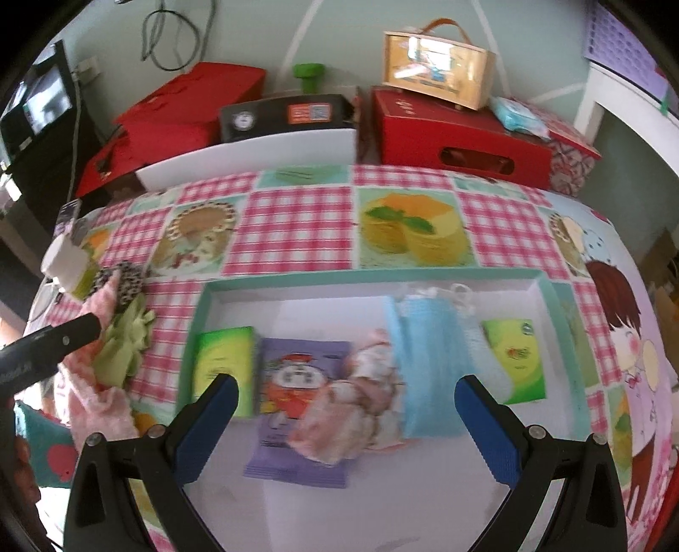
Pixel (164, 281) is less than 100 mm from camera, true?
No.

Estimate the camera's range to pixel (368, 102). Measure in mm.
Its depth is about 483 mm.

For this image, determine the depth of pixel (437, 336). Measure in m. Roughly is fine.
0.13 m.

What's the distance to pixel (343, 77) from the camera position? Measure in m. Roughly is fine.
Pixel (343, 77) sits about 0.44 m away.

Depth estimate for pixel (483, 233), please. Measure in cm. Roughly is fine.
Estimated at 24 cm.

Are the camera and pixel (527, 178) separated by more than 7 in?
Yes.

